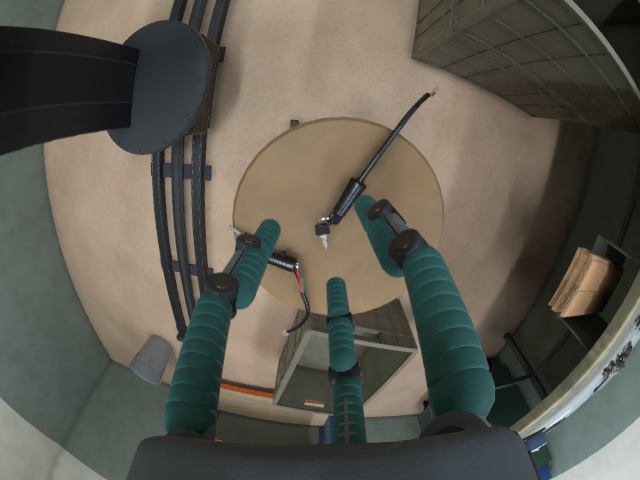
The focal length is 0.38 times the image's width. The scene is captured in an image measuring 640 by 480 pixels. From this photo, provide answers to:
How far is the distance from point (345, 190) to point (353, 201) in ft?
0.058

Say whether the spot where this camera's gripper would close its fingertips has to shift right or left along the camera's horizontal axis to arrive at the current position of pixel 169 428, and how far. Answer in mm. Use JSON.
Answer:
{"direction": "left", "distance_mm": 42}

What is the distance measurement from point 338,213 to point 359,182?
5.0 cm

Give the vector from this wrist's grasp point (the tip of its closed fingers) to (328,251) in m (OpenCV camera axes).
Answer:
(0.010, 0.011, 0.199)

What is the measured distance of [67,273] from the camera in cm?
108.9

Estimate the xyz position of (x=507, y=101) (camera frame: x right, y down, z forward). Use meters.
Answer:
(0.781, -0.577, 0.682)

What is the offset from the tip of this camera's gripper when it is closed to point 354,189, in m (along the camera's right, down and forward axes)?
(0.041, -0.070, 0.134)

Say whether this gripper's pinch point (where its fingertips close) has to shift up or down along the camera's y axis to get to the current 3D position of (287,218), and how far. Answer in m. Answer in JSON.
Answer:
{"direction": "up", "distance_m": 0.037}

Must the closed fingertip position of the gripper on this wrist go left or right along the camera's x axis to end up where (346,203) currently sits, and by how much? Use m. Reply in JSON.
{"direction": "right", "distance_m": 0.032}

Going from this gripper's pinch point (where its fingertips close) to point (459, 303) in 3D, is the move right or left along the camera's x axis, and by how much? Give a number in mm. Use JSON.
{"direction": "right", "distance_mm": 35}

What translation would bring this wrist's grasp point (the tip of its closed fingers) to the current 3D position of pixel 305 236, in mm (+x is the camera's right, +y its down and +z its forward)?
(-24, -12, 189)

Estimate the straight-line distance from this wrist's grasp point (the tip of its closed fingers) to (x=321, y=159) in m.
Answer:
0.180

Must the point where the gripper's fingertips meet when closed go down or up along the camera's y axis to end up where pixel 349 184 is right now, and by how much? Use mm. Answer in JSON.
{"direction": "up", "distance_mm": 78}

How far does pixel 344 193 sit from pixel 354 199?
1.5cm

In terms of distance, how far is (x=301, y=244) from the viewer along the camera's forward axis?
361 millimetres

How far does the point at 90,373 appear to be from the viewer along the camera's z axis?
1212 mm

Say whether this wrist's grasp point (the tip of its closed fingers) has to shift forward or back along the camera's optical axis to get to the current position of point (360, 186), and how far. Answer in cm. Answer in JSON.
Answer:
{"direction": "forward", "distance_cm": 13.1}

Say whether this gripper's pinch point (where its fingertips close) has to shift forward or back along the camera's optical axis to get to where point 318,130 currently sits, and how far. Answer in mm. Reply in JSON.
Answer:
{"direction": "forward", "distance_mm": 124}

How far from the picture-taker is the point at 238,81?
70.2 cm

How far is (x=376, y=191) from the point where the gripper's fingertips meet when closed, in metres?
0.190
